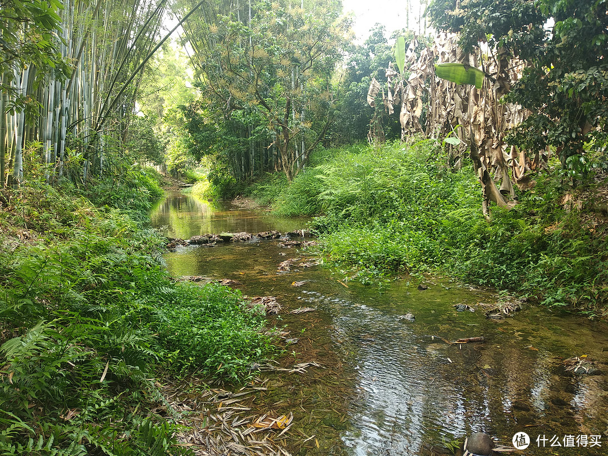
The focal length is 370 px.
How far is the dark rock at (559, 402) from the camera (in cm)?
248.0
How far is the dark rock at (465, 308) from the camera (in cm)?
420.3
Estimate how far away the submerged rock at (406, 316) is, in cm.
401.2
